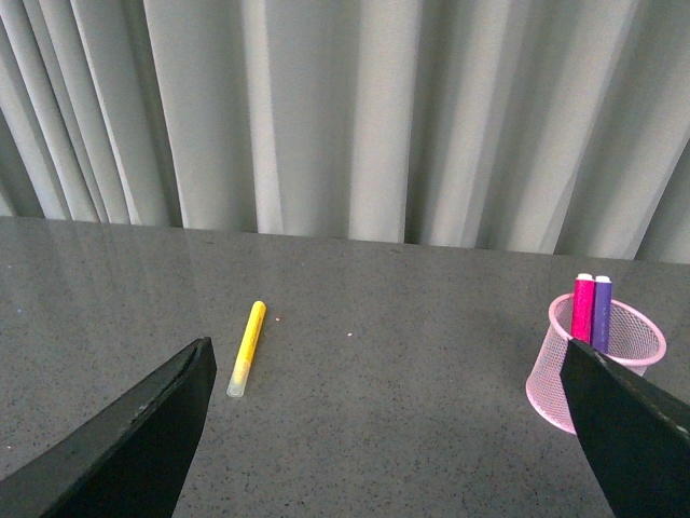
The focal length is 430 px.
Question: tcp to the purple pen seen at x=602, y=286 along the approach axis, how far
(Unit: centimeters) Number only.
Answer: 22.1

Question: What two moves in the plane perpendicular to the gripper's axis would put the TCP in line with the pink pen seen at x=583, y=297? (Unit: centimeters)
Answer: 18.9 right, 12.9 down

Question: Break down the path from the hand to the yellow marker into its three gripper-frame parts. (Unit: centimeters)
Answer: 11.1 left, 23.4 down, 22.7 forward

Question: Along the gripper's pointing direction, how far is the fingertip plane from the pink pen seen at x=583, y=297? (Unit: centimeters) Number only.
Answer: 21.4

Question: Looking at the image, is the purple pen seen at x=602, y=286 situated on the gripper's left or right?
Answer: right

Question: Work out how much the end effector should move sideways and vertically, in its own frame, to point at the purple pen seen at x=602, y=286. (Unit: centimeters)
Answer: 20.6 right, 12.3 down

